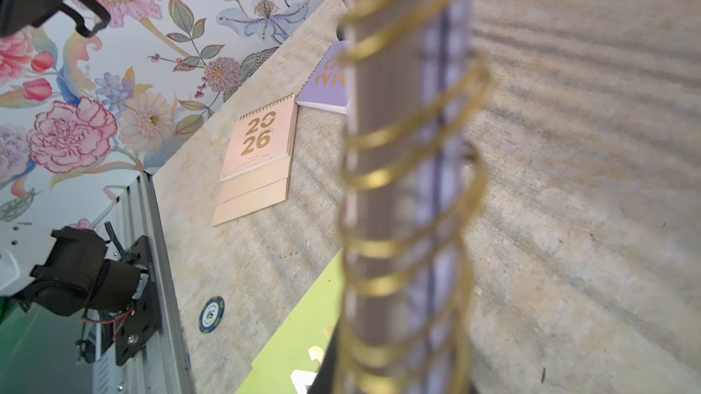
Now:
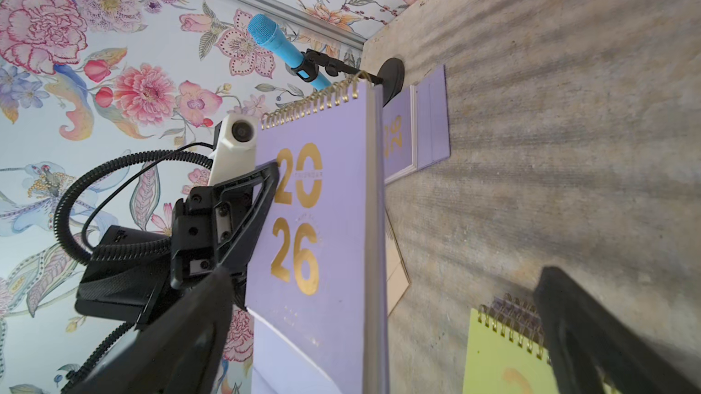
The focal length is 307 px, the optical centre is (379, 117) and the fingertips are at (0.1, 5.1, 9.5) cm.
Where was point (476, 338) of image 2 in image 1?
[332, 271]
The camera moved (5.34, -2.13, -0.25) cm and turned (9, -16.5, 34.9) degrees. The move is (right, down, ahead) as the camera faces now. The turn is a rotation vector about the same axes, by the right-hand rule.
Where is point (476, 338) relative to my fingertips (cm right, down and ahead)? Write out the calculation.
Same point in image 1: (332, 271)
Lens distortion: small, but non-square pixels can throw off triangulation
Depth by eye ≈ 28.5 cm
Right of the camera ≈ 9.0 cm
Down from the camera ≈ 19.2 cm
Offset = (right, down, depth) - fingertips = (9.0, 19.2, 28.5) - (0.1, 5.1, 9.5) = (8.9, 14.1, 19.0) cm
Would the fingertips close on that exact spot? no
